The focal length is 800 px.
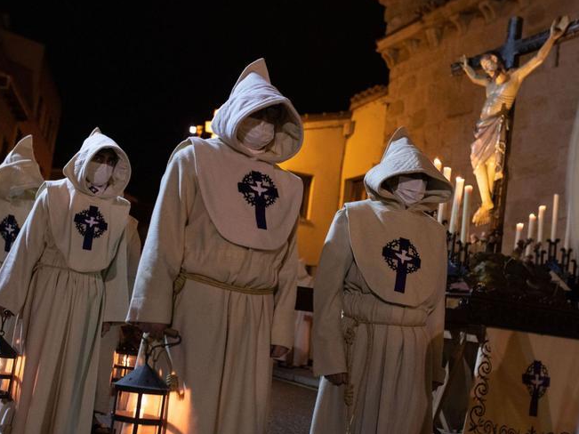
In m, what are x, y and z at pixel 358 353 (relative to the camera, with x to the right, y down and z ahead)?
(0.43, 0.84, 4.97)

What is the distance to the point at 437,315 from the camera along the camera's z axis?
17.1 feet

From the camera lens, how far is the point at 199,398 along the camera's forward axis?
4105mm

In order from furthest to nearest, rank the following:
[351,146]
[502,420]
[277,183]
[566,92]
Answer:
[351,146] → [566,92] → [502,420] → [277,183]

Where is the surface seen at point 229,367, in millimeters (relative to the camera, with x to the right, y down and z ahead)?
(-317, 791, 4214)

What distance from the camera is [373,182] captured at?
17.9 feet

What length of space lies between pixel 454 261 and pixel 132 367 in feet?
9.77

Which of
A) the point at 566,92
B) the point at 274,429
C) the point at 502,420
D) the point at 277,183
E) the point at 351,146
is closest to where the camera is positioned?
the point at 277,183

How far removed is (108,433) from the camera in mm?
7001

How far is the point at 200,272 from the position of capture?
4.24 m

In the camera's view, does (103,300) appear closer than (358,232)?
No

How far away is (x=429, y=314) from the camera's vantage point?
5.23m

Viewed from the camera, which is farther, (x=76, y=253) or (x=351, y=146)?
(x=351, y=146)

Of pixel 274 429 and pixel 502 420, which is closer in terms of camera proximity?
pixel 502 420

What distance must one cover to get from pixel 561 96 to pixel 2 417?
36.0ft

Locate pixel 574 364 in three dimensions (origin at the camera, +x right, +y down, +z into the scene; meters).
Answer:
(1.98, 1.02, 5.59)

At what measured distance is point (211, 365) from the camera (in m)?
4.17

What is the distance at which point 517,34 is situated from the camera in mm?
9280

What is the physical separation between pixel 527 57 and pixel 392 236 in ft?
31.6

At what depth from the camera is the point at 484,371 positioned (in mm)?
5629

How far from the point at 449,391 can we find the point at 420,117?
1163cm

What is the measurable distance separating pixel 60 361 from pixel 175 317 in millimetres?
2126

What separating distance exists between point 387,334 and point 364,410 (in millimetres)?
488
